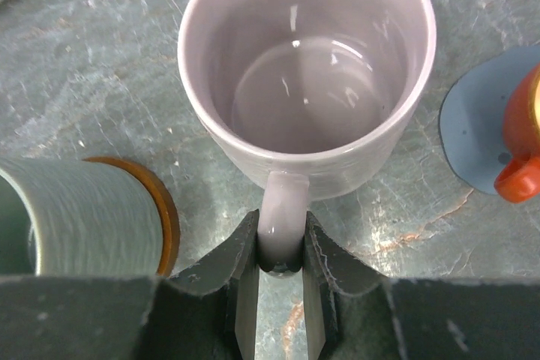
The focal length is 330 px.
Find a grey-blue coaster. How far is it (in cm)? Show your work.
Position in the image: (472, 110)
Edges: (459, 176), (507, 51)
Size in pixels = √((507 - 459)² + (176 - 51)²) = 134 px
Real size ≈ 7.9 cm
Distance = focal length × real size / size in pixels = 330 × 7.9 / 134 = 19.5 cm
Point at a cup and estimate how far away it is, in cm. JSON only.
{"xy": [304, 70], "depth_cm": 16.5}
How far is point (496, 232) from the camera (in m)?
0.19
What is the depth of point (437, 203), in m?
0.19
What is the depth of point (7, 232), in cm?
20.2
